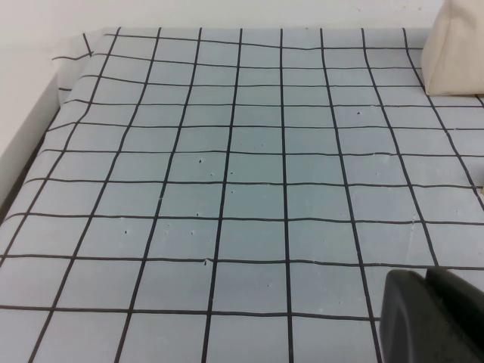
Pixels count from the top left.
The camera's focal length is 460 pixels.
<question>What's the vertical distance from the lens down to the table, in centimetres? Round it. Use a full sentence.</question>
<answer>The lens's height over the table is 25 cm.</answer>
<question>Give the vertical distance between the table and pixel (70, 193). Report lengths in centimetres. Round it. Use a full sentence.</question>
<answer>Pixel (70, 193) is 0 cm above the table.</answer>
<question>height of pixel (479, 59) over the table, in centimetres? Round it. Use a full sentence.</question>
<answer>Relative to the table, the height of pixel (479, 59) is 5 cm.</answer>
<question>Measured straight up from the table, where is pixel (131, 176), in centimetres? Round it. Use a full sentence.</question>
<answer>Pixel (131, 176) is 0 cm above the table.</answer>
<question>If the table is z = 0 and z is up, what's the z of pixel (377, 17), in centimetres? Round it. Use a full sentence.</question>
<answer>Measured up from the table, pixel (377, 17) is at 2 cm.</answer>
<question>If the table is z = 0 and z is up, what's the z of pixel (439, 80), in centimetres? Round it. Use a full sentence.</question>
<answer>Pixel (439, 80) is 2 cm above the table.</answer>
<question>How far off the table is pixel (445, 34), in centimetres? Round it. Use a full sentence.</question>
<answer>Relative to the table, the height of pixel (445, 34) is 6 cm.</answer>
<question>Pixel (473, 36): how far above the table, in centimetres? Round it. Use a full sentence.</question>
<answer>Pixel (473, 36) is 7 cm above the table.</answer>
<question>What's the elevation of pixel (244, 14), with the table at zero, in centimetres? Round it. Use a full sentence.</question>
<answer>Pixel (244, 14) is 3 cm above the table.</answer>
